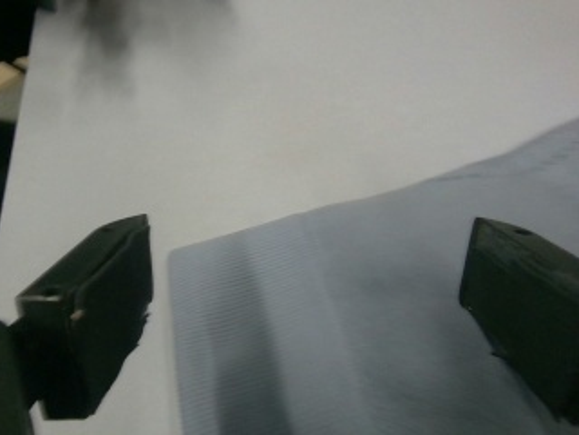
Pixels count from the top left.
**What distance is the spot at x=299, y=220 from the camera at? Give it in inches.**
Around 7.3 inches.

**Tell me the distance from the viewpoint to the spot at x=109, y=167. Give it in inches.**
Around 8.7 inches.

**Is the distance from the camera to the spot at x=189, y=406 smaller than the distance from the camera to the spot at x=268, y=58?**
Yes.

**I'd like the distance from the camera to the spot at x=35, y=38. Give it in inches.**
Around 12.5 inches.

